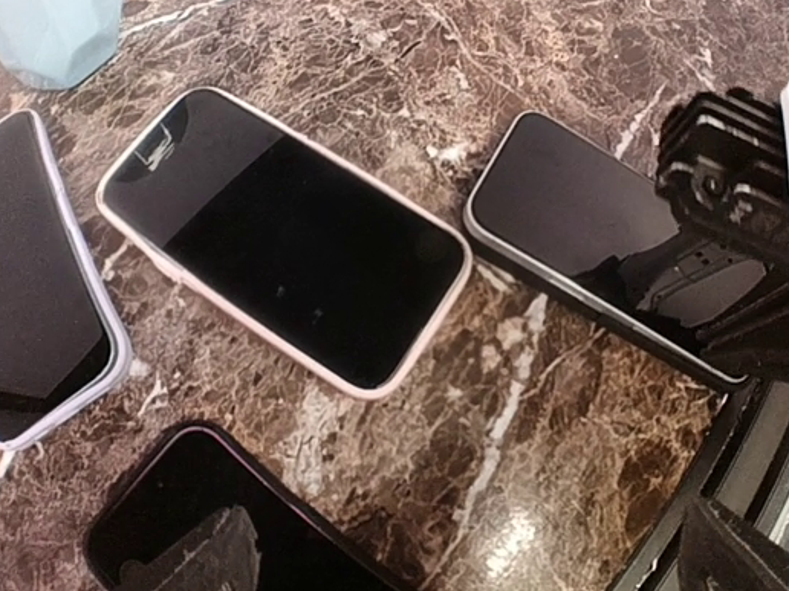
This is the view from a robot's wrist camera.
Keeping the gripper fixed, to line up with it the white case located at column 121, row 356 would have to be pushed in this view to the right.
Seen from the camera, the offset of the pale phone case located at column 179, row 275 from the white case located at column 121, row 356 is 1.7 cm to the right, 2.9 cm up and 1.7 cm forward.
